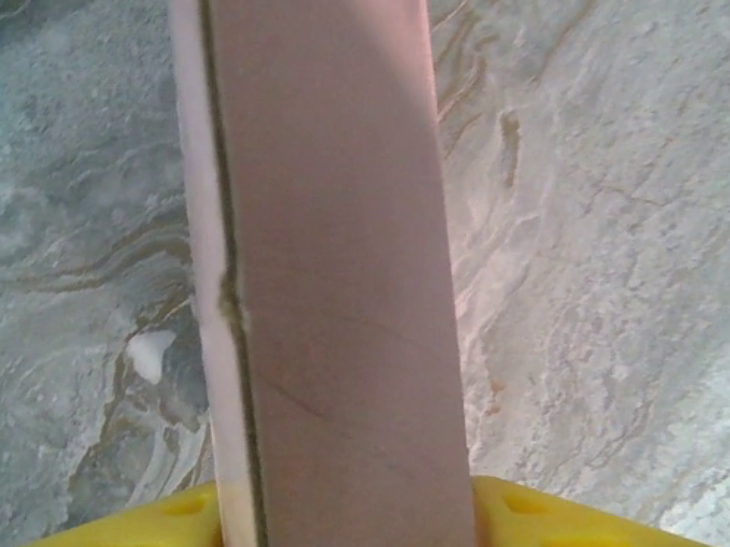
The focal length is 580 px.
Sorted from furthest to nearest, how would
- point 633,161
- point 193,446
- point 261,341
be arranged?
point 193,446
point 633,161
point 261,341

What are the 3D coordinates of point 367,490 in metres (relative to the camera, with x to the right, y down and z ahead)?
(0.000, 0.025, 0.065)

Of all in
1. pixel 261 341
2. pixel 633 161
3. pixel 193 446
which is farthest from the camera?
pixel 193 446

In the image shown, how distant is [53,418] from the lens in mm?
225

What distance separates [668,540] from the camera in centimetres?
6.8

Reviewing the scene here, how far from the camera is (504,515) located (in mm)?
74

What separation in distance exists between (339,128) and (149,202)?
0.17 metres

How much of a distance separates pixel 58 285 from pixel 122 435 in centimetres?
6.5

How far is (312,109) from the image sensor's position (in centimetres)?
6.5

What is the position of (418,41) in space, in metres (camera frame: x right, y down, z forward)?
(0.006, -0.027, 0.069)

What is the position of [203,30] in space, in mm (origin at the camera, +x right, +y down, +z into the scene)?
(-18, -26, 63)

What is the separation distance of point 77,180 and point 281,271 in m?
0.19

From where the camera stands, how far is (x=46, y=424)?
0.740 feet

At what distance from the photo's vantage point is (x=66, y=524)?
8.84 inches

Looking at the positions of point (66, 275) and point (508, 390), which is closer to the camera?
point (508, 390)

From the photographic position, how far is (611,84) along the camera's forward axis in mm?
183

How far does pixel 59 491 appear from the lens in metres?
0.23

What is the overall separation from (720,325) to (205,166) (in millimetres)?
171

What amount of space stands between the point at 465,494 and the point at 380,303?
27 millimetres

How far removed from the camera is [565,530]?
2.77 inches

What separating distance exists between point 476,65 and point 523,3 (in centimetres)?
2.3

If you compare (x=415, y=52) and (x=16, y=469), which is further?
(x=16, y=469)

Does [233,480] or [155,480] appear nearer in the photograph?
[233,480]
